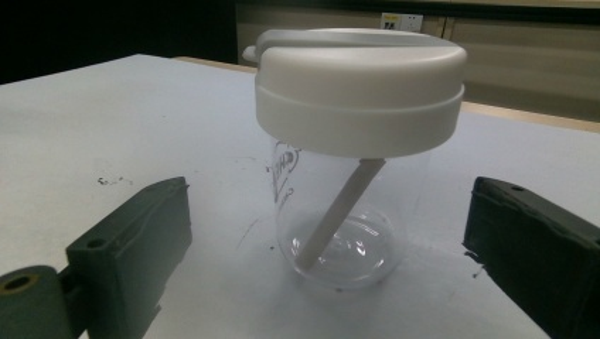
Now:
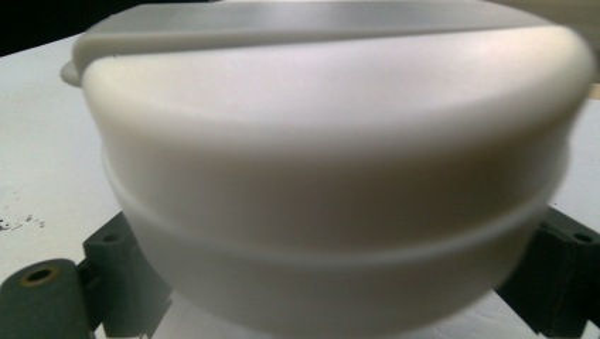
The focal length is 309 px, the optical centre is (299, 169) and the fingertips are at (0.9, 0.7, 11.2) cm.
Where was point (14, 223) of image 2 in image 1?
[111, 181]
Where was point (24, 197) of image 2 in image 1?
[114, 164]
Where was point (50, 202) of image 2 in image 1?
[135, 168]
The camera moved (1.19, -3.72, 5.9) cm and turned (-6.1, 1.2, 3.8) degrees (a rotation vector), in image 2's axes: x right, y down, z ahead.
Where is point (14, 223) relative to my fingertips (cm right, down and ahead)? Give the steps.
Match in image 1: (111, 181)
Lens distortion: small
Corrected for the turn = (111, 181) rotated by (6.1, -1.2, -3.8) degrees = (102, 161)
Parallax in x = 102 - 14 = 88 px
Pixels from centre = 102 - 299 = -197 px
Depth = (focal length × move right - pixels from centre × move ahead) / parallax = (309 × 1.19 - (-197) × 5.9) / 88 = (367.71 - (-1162.3)) / 88 = 1530.01 / 88 = 17.4 cm
Right of the camera ≈ -16.2 cm
Down from the camera ≈ 3.1 cm
Offset = (right, down, depth) - fingertips = (-16.2, 3.1, 17.4) - (0.9, 0.7, 11.2) = (-17.1, 2.4, 6.2) cm
Between the fingers? no
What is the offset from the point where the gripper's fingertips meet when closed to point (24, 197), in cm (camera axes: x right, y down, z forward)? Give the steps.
Match in image 1: (114, 164)
Lens distortion: small
Corrected for the turn = (114, 164) rotated by (6.1, -1.2, -3.8) degrees = (103, 143)
Parallax in x = 103 - 24 = 79 px
Pixels from centre = 103 - 299 = -196 px
Depth = (focal length × move right - pixels from centre × move ahead) / parallax = (309 × 1.19 - (-196) × 5.9) / 79 = (367.71 - (-1156.4)) / 79 = 1524.11 / 79 = 19.3 cm
Right of the camera ≈ -17.4 cm
Down from the camera ≈ 1.8 cm
Offset = (right, down, depth) - fingertips = (-17.4, 1.8, 19.3) - (0.9, 0.7, 11.2) = (-18.3, 1.1, 8.1) cm
Between the fingers? no
